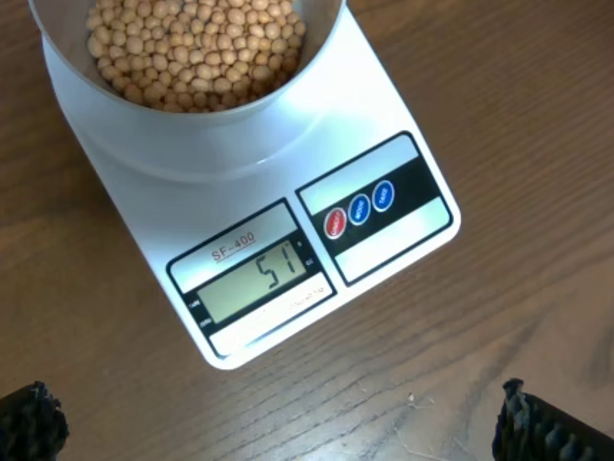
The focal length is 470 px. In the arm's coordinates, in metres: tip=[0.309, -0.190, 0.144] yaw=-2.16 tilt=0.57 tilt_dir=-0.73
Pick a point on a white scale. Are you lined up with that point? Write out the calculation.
White scale: pixel (385, 212)
Spot straight below the gripper: (254, 354)
Error right in the picture ≈ 0.065 m
Error up in the picture ≈ 0.072 m
Picture right, in the arm's axes = (cos(yaw), sin(yaw)) = (cos(-2.16), sin(-2.16)) = (-0.556, -0.831)
Picture up, in the arm's axes = (-sin(yaw), cos(yaw)) = (0.831, -0.556)
Move = error right × picture right + error up × picture up = 0.065 × (-0.556, -0.831) + 0.072 × (0.831, -0.556) = (0.024, -0.094) m
New position = tip + move = (0.309, -0.190) + (0.024, -0.094) = (0.333, -0.284) m
Distance to move = √(0.024² + (-0.094)²) = 0.097 m
Lined up (within 0.02 m)? 0.097 ≥ 0.02, so no
